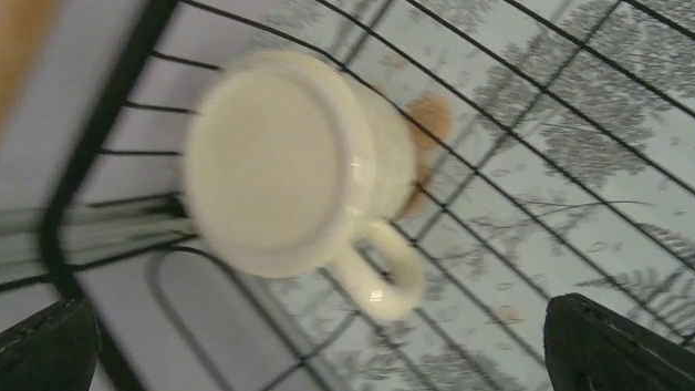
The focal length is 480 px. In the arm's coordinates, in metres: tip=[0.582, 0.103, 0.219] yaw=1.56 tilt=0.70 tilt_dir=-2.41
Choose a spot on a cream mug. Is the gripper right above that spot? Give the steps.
Cream mug: pixel (298, 156)
Going straight down, the gripper lands at: (495, 225)
Gap right in the picture ≈ -0.060 m
Gap up in the picture ≈ 0.037 m
Picture right, in the arm's axes = (cos(yaw), sin(yaw)) = (cos(1.56), sin(1.56)) = (0.011, 1.000)
Picture up, in the arm's axes = (-sin(yaw), cos(yaw)) = (-1.000, 0.011)
Move = gap right × picture right + gap up × picture up = -0.060 × (0.011, 1.000) + 0.037 × (-1.000, 0.011) = (-0.038, -0.060) m
Target = tip + move = (0.582, 0.103) + (-0.038, -0.060) = (0.544, 0.043) m
Distance to move = √((-0.038)² + (-0.060)²) = 0.071 m
Lined up (within 0.02 m)? 0.071 ≥ 0.02, so no
